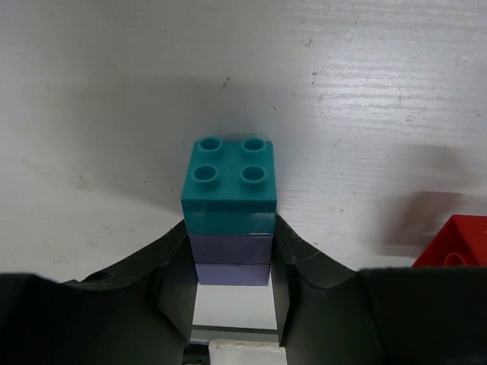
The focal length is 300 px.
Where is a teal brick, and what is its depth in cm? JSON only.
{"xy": [229, 197], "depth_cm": 9.7}
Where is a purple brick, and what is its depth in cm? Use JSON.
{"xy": [211, 274], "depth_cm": 12.9}
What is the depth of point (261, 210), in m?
0.10
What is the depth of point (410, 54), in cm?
9.3
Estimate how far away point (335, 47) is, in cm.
9.3
